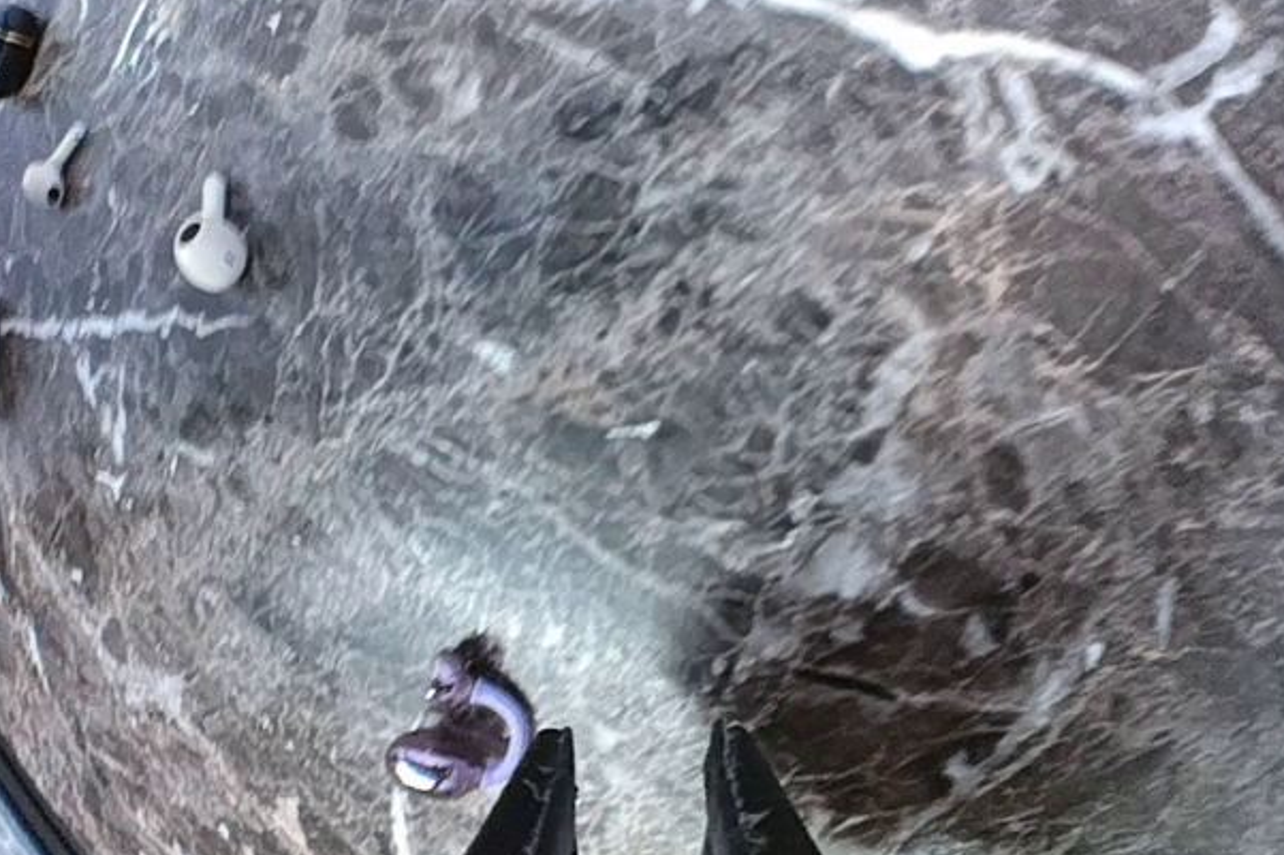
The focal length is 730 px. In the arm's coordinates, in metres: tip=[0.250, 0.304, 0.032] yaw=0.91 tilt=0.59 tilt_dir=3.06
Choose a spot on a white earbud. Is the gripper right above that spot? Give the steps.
White earbud: pixel (210, 246)
Where the gripper would land: (687, 704)
Error right in the picture ≈ -0.105 m
Error up in the picture ≈ 0.086 m
Picture right, in the arm's axes = (cos(yaw), sin(yaw)) = (cos(0.91), sin(0.91)) = (0.614, 0.790)
Picture up, in the arm's axes = (-sin(yaw), cos(yaw)) = (-0.790, 0.614)
Move = error right · picture right + error up · picture up = -0.105 · (0.614, 0.790) + 0.086 · (-0.790, 0.614) = (-0.132, -0.030) m
Goal = tip + move = (0.250, 0.304) + (-0.132, -0.030) = (0.118, 0.274) m
Length of the move = √((-0.132)² + (-0.030)²) = 0.135 m
Lined up (within 0.02 m)? 0.135 ≥ 0.02, so no
